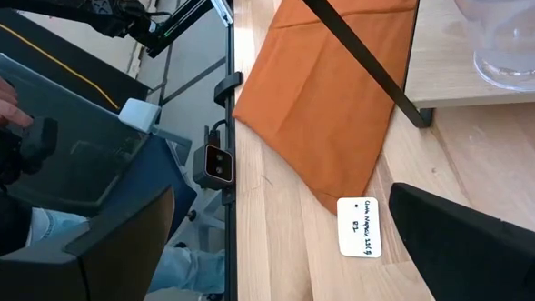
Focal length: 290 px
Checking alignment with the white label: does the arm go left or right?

right

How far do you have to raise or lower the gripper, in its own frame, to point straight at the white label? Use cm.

down: 8.6 cm

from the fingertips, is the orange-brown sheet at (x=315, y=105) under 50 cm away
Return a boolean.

true

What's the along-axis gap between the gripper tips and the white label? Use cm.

12.4 cm

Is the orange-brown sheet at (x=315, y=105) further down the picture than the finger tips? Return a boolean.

false

